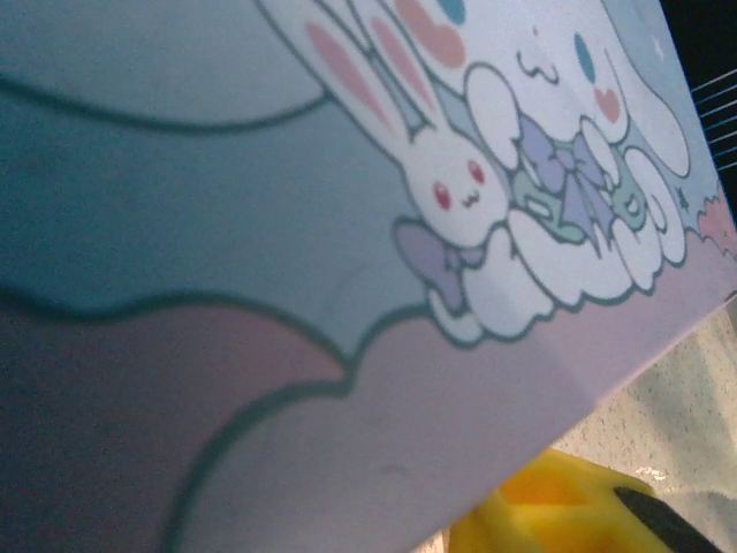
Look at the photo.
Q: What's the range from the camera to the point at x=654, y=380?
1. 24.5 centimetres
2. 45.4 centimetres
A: 1
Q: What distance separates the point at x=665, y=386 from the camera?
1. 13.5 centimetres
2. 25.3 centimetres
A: 2
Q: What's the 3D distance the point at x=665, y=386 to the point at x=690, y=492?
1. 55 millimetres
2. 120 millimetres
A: 1
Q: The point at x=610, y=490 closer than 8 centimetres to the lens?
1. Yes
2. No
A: 1
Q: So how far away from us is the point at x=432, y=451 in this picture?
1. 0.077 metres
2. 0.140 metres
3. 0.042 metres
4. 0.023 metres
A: 3
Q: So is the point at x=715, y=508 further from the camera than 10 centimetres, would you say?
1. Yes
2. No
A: 1
